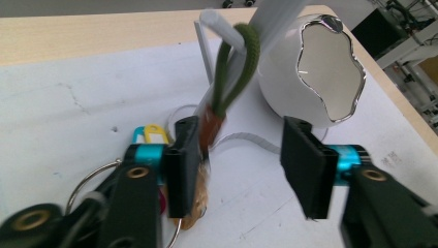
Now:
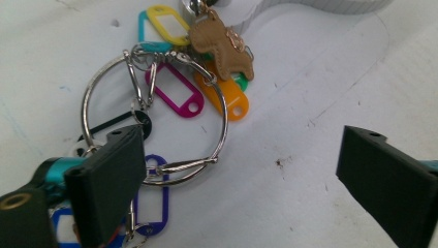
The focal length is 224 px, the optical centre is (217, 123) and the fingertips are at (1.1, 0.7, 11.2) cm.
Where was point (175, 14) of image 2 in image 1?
[163, 135]
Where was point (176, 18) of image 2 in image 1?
[163, 137]
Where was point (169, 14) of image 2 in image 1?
[160, 134]
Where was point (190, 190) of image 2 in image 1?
out of view
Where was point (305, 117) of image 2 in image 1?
[239, 230]
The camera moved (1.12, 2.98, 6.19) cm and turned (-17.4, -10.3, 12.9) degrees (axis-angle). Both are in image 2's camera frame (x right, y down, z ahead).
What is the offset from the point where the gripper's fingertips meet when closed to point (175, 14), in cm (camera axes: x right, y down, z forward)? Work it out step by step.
Same point in image 1: (163, 135)
Lens distortion: small
Without the rotation = (163, 135) rotated by (17.4, 10.3, -12.9) degrees = (200, 74)
Disparity in y = 74 - 14 = 60 px
Pixels from centre = 74 - 123 = -49 px
Depth = (focal length * move down - pixels from centre * move ahead) / disparity = (224 * 2.98 - (-49) * 6.19) / 60 = (667.52 - (-303.31)) / 60 = 970.83 / 60 = 16.2 cm
Right of the camera = (x - centre x) * depth / focal length = (175 - 217) * 16.2 / 224 = -3.0 cm
Down from the camera = (y - centre y) * depth / focal length = (14 - 123) * 16.2 / 224 = -7.9 cm
From the fingertips = (right, down, depth) - fingertips = (-3.0, -7.9, 16.2) - (1.1, 0.7, 11.2) = (-4.1, -8.6, 5.0) cm
Between the fingers? no
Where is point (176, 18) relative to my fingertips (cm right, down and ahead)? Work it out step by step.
Same point in image 1: (163, 137)
Lens distortion: small
Without the rotation = (163, 137) rotated by (17.4, 10.3, -12.9) degrees = (200, 76)
Disparity in y = 76 - 18 = 58 px
Pixels from centre = 76 - 123 = -47 px
Depth = (focal length * move down - pixels from centre * move ahead) / disparity = (224 * 2.98 - (-47) * 6.19) / 58 = (667.52 - (-290.93)) / 58 = 958.45 / 58 = 16.5 cm
Right of the camera = (x - centre x) * depth / focal length = (176 - 217) * 16.5 / 224 = -3.0 cm
Down from the camera = (y - centre y) * depth / focal length = (18 - 123) * 16.5 / 224 = -7.7 cm
From the fingertips = (right, down, depth) - fingertips = (-3.0, -7.7, 16.5) - (1.1, 0.7, 11.2) = (-4.1, -8.4, 5.3) cm
Between the fingers? no
